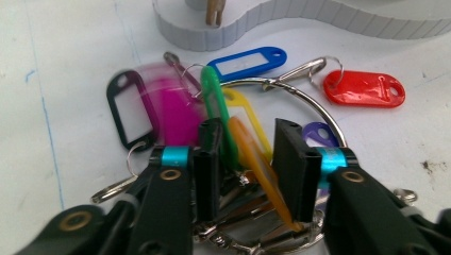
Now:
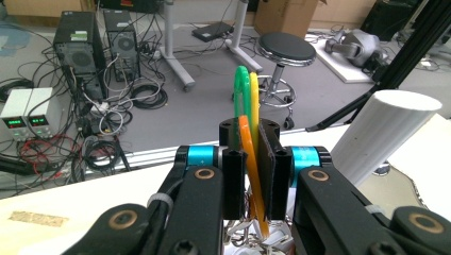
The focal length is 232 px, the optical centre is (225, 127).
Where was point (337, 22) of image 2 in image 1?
out of view
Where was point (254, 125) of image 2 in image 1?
moved
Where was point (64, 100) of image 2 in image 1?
out of view
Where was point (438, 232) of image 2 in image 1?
on the gripper
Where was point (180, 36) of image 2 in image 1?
out of view
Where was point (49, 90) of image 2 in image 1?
out of view
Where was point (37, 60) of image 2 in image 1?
out of view
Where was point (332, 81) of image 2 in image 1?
out of view
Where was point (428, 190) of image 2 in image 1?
out of view
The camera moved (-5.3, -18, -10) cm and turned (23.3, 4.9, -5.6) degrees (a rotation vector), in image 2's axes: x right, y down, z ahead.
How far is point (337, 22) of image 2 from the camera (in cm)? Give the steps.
Same point in image 1: out of view, so can't triangulate
Depth ~ 281.9 cm
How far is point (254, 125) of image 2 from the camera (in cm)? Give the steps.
Same point in image 1: it moved, so can't triangulate
Depth ~ 10.4 cm
